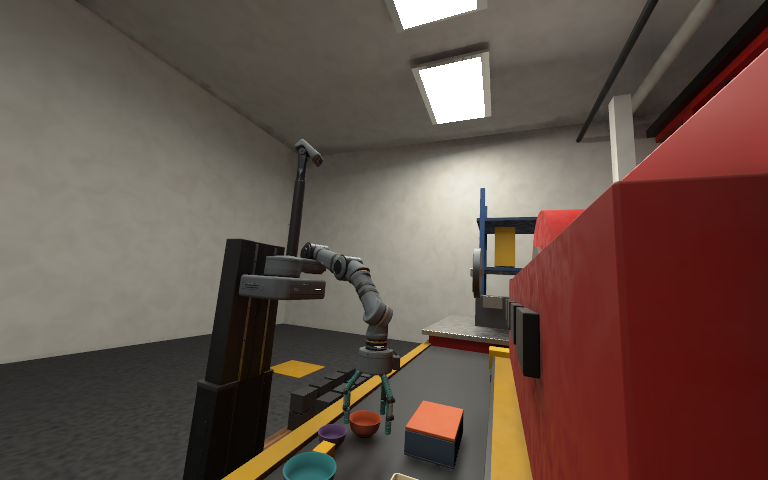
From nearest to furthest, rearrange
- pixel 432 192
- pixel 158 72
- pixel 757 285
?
pixel 757 285 → pixel 158 72 → pixel 432 192

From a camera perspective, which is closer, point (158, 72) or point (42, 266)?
point (42, 266)

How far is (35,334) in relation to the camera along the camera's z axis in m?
3.678

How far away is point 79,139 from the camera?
405.3 cm

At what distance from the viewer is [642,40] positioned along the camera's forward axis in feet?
13.170

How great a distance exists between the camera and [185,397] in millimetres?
2866

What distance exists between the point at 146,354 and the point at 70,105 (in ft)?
12.060

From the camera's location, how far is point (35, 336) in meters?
3.678

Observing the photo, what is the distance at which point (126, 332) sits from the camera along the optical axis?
4579 millimetres

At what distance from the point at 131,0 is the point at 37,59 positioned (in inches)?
55.73

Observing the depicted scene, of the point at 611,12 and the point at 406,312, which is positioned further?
the point at 406,312

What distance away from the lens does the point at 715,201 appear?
0.090 metres

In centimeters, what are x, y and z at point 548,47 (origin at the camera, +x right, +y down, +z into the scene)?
(244.7, -286.3, 423.2)

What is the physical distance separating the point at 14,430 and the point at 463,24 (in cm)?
614.5

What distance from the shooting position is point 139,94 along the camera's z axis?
4.726 meters

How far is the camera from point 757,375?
8.1 cm

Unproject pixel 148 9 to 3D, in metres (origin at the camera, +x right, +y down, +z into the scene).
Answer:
(-3.363, -3.292, 4.063)

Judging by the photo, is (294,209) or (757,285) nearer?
(757,285)

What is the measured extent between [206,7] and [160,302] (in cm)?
471.9

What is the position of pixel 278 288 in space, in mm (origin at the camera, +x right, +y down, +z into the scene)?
(-369, 170, 996)

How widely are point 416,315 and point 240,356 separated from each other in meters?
5.841

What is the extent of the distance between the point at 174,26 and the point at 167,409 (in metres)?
5.226

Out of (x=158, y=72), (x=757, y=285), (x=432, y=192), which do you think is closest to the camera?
(x=757, y=285)
